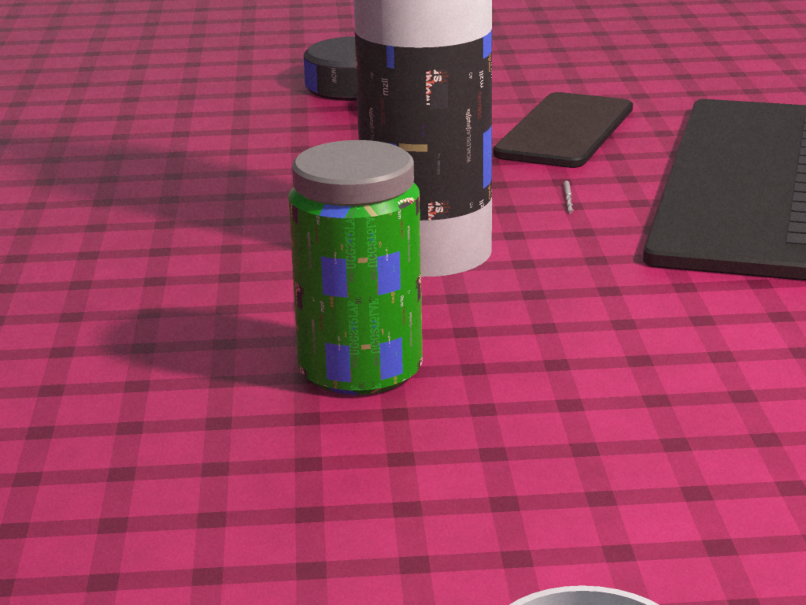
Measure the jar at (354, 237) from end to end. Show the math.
Actual span ≈ 14.3 cm
Edges: (352, 140), (359, 394)
Span in the image = √((359 - 352)² + (394 - 140)²) = 254 px
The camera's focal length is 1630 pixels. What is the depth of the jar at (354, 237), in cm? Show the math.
Depth = focal length · actual span / span in the image = 1630 · 14.3 / 254 = 91.8 cm
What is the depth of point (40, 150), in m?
1.309
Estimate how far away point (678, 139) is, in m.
1.300
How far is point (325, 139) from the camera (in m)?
1.318
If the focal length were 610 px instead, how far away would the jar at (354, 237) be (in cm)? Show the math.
Depth = focal length · actual span / span in the image = 610 · 14.3 / 254 = 34.3 cm
